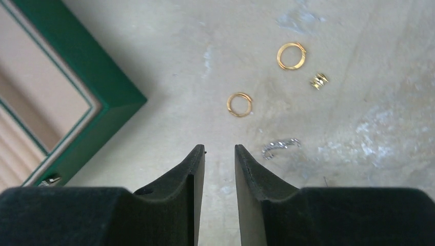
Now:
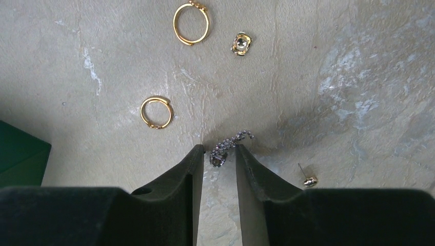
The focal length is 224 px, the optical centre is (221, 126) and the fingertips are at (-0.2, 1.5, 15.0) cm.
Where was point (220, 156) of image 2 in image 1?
[271, 152]
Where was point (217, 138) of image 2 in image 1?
[273, 138]
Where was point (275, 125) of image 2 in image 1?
[318, 143]
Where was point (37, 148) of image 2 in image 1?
[136, 99]
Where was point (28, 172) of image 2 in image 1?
[118, 114]
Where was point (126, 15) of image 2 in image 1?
[250, 35]
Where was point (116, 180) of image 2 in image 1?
[182, 142]
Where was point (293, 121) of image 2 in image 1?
[332, 144]
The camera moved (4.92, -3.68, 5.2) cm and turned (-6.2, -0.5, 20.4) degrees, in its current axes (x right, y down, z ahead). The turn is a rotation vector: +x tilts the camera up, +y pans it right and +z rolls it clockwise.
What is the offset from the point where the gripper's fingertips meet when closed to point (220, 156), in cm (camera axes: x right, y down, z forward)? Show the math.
In image 1: (271, 152)
Lens distortion: small
Without the rotation = (271, 152) rotated by (6.2, 0.5, -20.4) degrees = (275, 109)
Parallax in x = 275 − 220 = 55 px
Pixels from centre = 275 − 221 = 54 px
Depth = (focal length × move right − pixels from centre × move ahead) / parallax = (224 × 4.92 − 54 × 5.2) / 55 = (1102.08 − 280.8) / 55 = 821.28 / 55 = 14.9 cm
Right of the camera = (x − centre x) × depth / focal length = (220 − 221) × 14.9 / 224 = -0.1 cm
Down from the camera = (y − centre y) × depth / focal length = (156 − 126) × 14.9 / 224 = 2.0 cm
From the fingertips = (right, down, depth) − fingertips = (-0.1, 2.0, 14.9) − (-0.2, 1.5, 15.0) = (0.1, 0.5, -0.1) cm
Would closing now pinch that exact spot? yes
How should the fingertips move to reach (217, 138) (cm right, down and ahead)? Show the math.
In image 1: (273, 138)
Lens distortion: small
Without the rotation = (273, 138) rotated by (6.2, 0.5, -20.4) degrees = (272, 95)
Parallax in x = 272 − 217 = 55 px
Pixels from centre = 272 − 221 = 51 px
Depth = (focal length × move right − pixels from centre × move ahead) / parallax = (224 × 4.92 − 51 × 5.2) / 55 = (1102.08 − 265.2) / 55 = 836.88 / 55 = 15.2 cm
Right of the camera = (x − centre x) × depth / focal length = (217 − 221) × 15.2 / 224 = -0.3 cm
Down from the camera = (y − centre y) × depth / focal length = (138 − 126) × 15.2 / 224 = 0.8 cm
From the fingertips = (right, down, depth) − fingertips = (-0.3, 0.8, 15.2) − (-0.2, 1.5, 15.0) = (-0.1, -0.7, 0.2) cm
Would closing now pinch that exact spot? maybe
